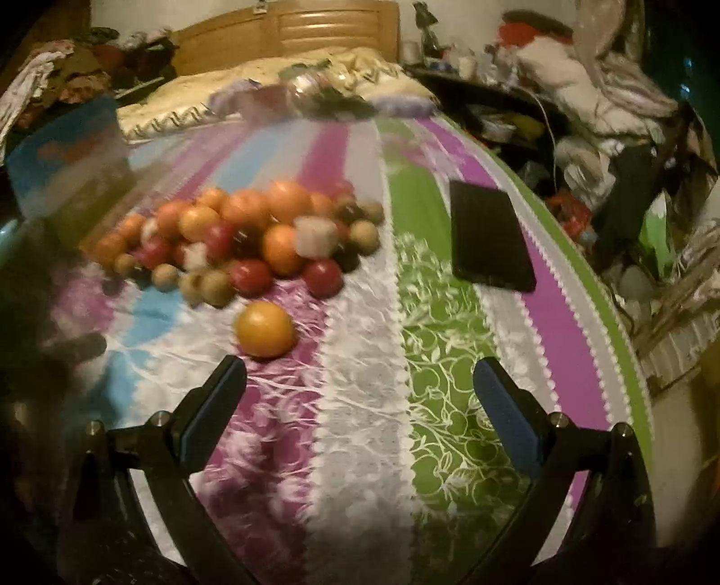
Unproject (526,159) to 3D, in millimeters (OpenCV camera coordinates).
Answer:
(801, -597, 1013)

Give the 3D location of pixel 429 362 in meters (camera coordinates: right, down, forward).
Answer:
(0.045, 0.046, 0.158)

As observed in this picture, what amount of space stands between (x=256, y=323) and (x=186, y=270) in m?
0.10

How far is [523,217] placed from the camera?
10.14 inches

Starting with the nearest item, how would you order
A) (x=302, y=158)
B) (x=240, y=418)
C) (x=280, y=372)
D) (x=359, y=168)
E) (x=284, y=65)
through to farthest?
1. (x=240, y=418)
2. (x=280, y=372)
3. (x=359, y=168)
4. (x=302, y=158)
5. (x=284, y=65)

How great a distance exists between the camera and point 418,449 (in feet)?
0.40

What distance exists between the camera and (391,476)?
112 millimetres

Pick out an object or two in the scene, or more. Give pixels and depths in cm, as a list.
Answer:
- striped bedspread (360,405): 14.3 cm

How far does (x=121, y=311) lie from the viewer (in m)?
0.18

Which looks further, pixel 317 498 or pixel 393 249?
pixel 393 249

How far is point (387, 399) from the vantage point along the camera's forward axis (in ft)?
0.47

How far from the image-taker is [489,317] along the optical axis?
0.18m

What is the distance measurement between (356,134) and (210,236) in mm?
345

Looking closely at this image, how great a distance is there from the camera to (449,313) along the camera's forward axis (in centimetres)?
18.1

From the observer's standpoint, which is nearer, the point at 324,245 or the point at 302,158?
the point at 324,245

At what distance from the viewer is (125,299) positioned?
7.64 inches

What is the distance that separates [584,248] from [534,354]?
116.8 cm

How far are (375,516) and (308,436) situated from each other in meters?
0.06
